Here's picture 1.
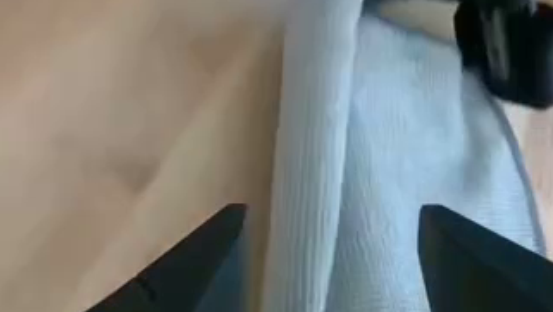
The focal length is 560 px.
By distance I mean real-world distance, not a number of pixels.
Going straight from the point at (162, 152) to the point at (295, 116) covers 4.0 centimeters.
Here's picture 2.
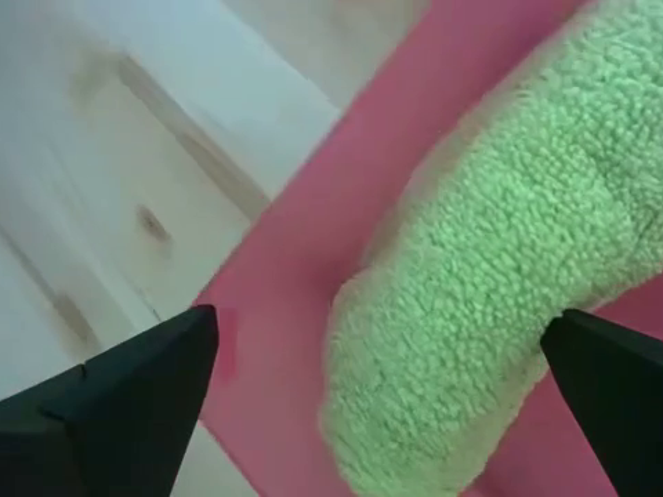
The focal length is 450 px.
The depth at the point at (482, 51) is 14.6 centimeters.
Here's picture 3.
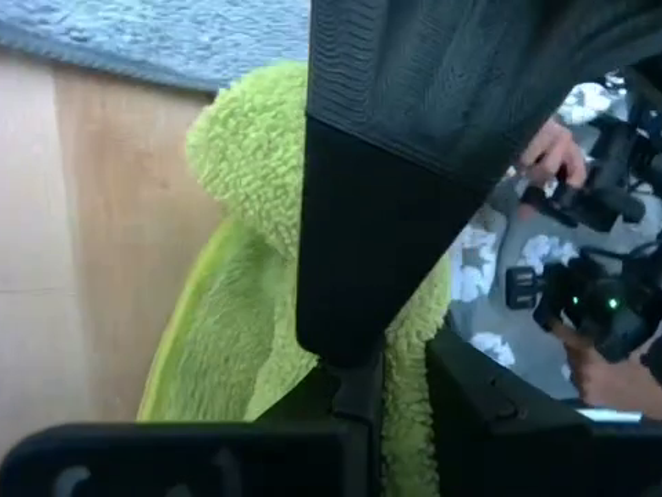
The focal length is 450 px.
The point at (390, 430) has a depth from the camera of 8.1 centimeters.
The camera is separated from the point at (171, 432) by 3.5 centimeters.
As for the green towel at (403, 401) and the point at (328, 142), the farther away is the green towel at (403, 401).
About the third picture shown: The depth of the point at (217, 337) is 10.2 centimeters.
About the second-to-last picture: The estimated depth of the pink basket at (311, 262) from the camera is 17.3 centimeters.
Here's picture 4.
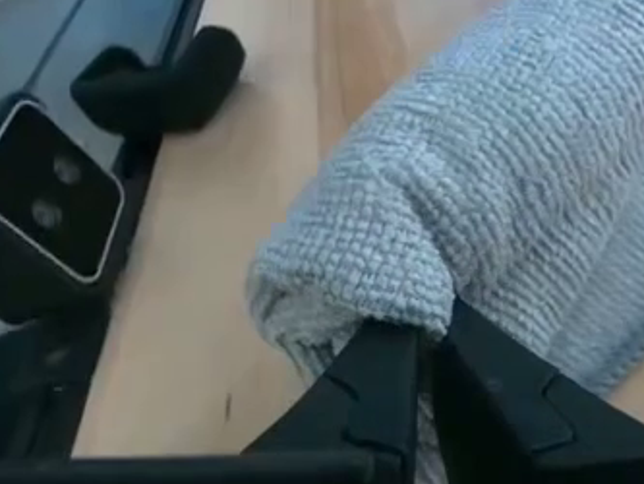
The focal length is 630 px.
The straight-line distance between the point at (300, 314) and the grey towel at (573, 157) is 5.7 centimeters.
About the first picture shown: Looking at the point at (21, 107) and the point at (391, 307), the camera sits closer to the point at (21, 107).
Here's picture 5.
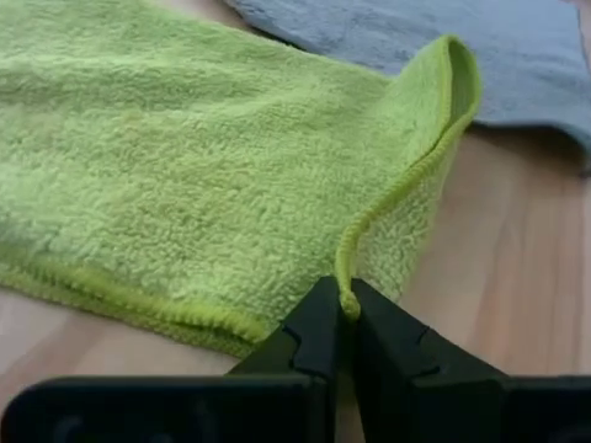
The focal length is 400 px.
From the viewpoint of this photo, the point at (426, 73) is 18.3 centimeters away.
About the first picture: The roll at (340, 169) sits 16.3 centimeters from the camera.
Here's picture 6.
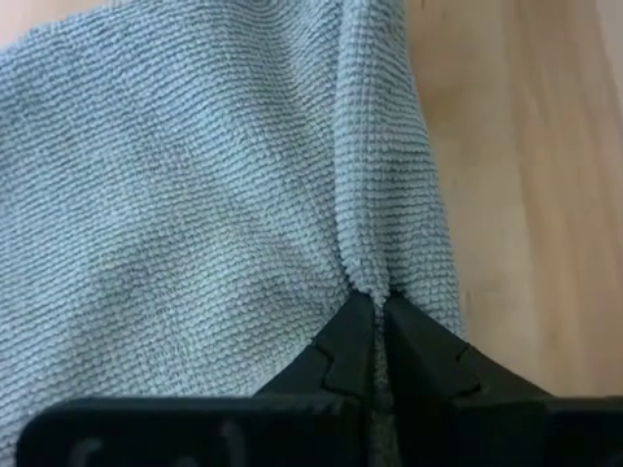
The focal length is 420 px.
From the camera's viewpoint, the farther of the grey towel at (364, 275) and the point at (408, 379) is the grey towel at (364, 275).
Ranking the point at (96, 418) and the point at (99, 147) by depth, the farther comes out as the point at (99, 147).
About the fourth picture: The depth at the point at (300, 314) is 10.2 centimeters.
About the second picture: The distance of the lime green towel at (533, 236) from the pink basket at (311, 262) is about 9.2 centimeters.
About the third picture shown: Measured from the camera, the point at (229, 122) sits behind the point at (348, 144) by 2.6 centimeters.
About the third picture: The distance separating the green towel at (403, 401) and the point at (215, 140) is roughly 6.1 centimeters.
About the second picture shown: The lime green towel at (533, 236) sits 9.8 centimeters from the camera.
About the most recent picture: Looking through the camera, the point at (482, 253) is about 10.6 centimeters away.
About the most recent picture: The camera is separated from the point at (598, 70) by 11.6 centimeters.
